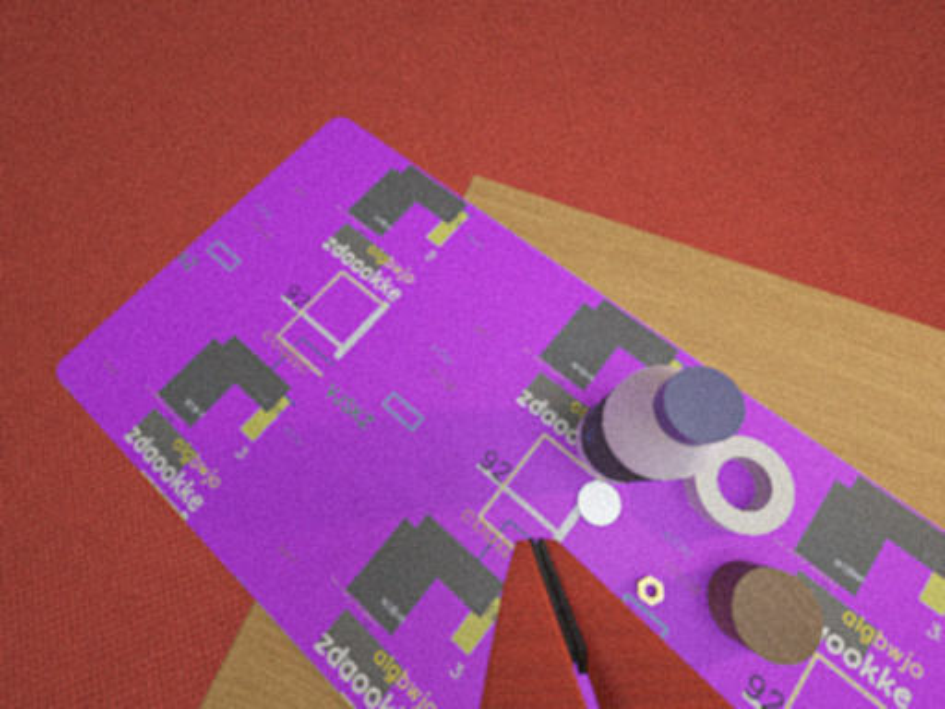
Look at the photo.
Describe the move, relative to the hand, that would put the fingertips at the nut. Right: 3.8 inches, down: 3.9 inches, forward: 5.5 inches
The bottle — how much sideways and how much up or down to line up? Right: 2.4 inches, up: 0.6 inches
In the image from the wrist camera, what shift lines the gripper up on the cylinder? Right: 5.5 inches, down: 3.7 inches
In gripper coordinates, how is the point at column 390, row 562 offset from the fingertips? Left: 2.4 inches, down: 3.5 inches, forward: 6.3 inches
Which is nearer to the fingers' tips: the roll of tape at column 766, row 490 or the coin? The coin
